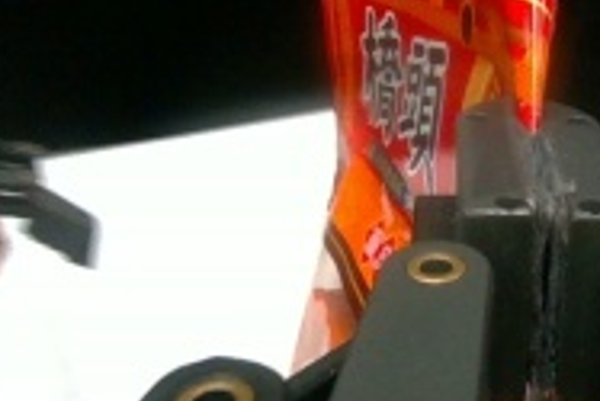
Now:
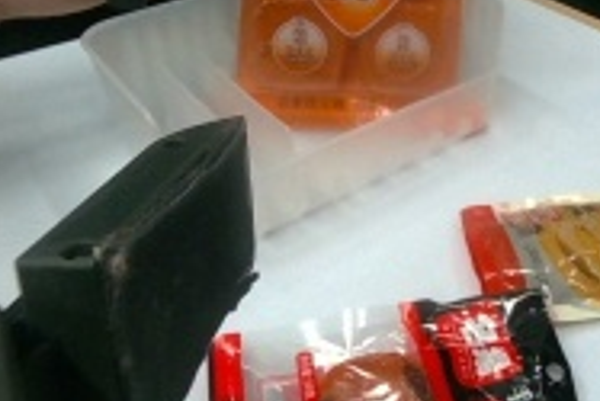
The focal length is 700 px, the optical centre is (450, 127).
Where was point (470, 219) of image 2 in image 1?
out of view
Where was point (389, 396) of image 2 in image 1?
out of view
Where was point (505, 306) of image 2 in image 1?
out of view
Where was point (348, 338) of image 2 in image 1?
out of view
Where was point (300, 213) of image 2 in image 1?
hidden
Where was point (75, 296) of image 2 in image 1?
on the gripper
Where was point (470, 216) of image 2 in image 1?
out of view
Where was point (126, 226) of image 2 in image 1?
on the gripper
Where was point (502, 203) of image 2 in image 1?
out of view
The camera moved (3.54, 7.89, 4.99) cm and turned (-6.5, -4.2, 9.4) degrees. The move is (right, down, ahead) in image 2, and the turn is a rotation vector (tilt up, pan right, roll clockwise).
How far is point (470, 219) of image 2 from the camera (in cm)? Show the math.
In image 1: out of view, so can't triangulate
Depth ≈ 39.4 cm
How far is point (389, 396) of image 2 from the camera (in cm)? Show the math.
In image 1: out of view, so can't triangulate
Depth ≈ 28.5 cm
